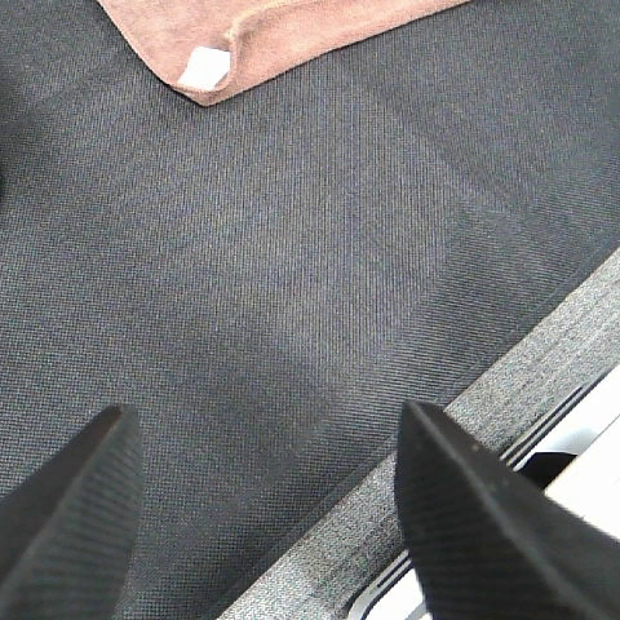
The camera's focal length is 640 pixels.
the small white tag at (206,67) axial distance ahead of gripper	0.32 metres.
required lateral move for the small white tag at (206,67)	Left.
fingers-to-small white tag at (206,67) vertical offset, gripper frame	0.06 metres up.
